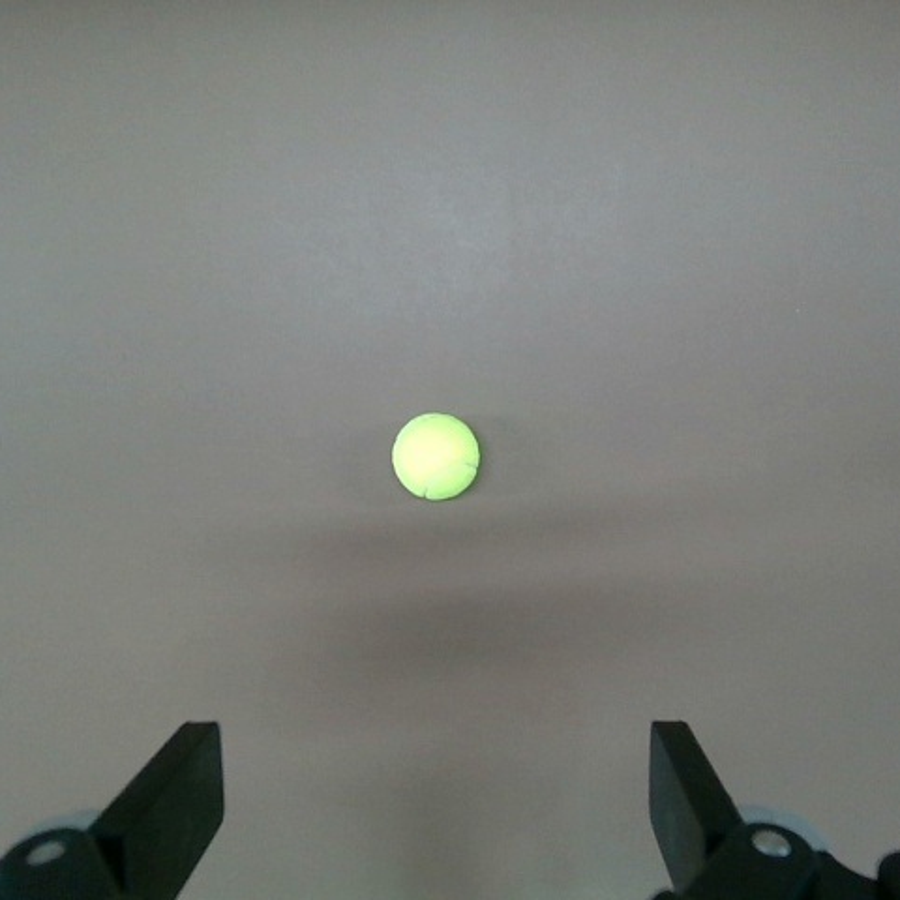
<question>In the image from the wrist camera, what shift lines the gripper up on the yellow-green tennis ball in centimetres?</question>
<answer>2.7 cm left and 3.1 cm up.</answer>
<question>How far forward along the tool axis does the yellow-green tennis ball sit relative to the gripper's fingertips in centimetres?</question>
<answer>38.2 cm.</answer>
